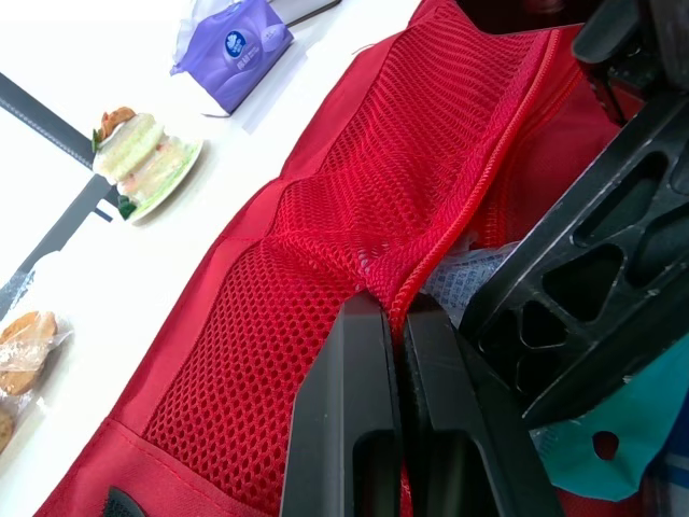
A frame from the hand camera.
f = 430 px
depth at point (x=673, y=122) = 7.6 centimetres
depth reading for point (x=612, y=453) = 8.8 centimetres
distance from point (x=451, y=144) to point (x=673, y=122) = 6.8 centimetres
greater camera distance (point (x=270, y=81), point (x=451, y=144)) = Point (x=270, y=81)
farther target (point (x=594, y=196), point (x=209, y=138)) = Point (x=209, y=138)
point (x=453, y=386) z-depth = 6.3 centimetres
